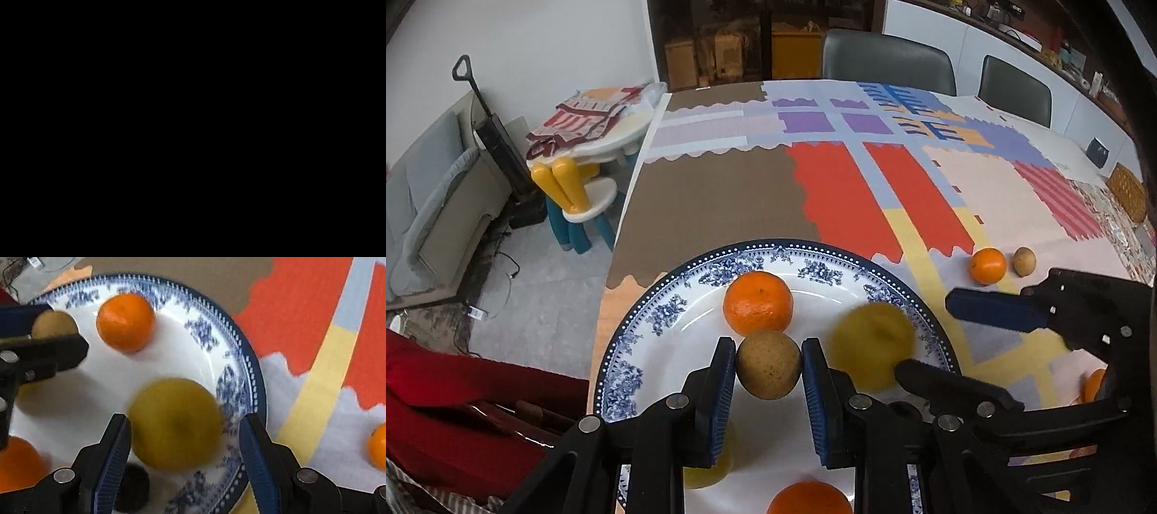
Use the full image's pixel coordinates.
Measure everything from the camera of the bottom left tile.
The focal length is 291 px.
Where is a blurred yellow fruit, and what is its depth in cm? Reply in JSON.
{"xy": [176, 424], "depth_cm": 12.3}
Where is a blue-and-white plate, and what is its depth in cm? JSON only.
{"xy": [242, 367], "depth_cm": 17.5}
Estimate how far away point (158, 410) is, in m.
0.124
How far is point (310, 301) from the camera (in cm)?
22.2
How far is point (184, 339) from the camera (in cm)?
19.8
